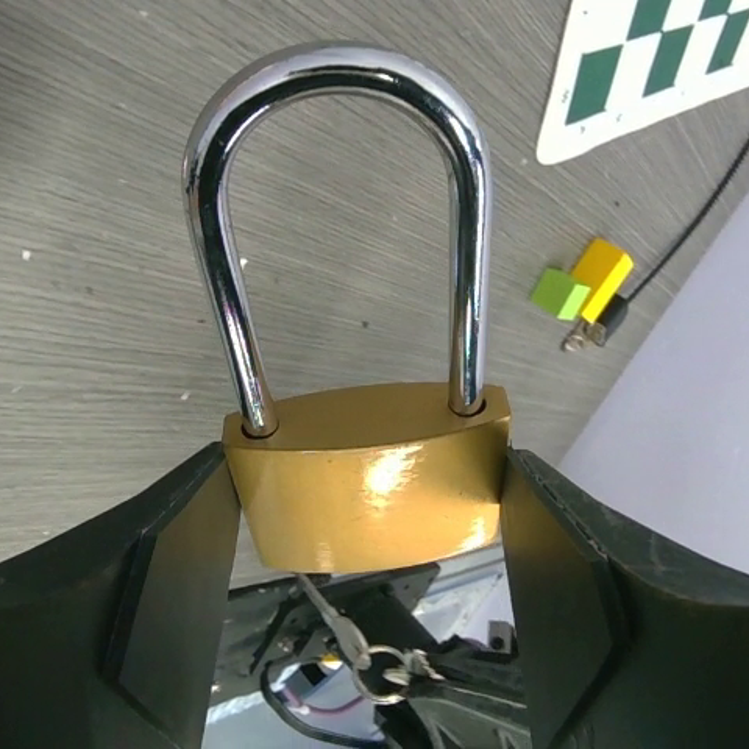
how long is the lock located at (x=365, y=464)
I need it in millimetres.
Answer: 104 mm.
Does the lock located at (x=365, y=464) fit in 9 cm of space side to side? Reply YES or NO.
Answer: YES.
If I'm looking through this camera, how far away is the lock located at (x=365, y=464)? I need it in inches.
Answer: 5.3 in.
